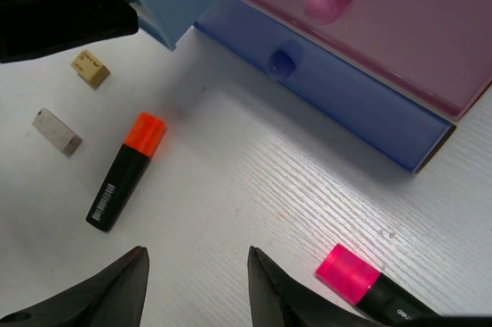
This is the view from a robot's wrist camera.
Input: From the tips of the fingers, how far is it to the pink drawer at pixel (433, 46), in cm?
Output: 12.7
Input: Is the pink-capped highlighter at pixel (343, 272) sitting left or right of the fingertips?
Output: right
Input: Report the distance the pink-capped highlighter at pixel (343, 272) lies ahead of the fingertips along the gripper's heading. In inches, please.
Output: 1.3
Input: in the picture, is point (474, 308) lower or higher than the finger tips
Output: lower
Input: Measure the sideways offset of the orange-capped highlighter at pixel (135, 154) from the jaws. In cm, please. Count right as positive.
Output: -5.8
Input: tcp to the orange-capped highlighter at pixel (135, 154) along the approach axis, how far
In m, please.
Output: 0.141
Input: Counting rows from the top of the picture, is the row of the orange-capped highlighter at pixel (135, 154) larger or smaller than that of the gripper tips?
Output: smaller
